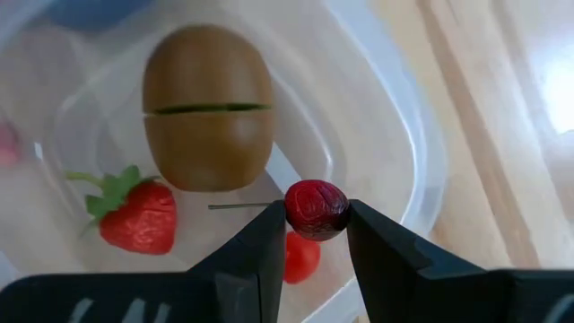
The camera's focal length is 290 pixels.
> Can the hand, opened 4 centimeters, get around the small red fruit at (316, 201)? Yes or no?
Yes.
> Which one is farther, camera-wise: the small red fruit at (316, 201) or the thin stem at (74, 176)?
The thin stem.
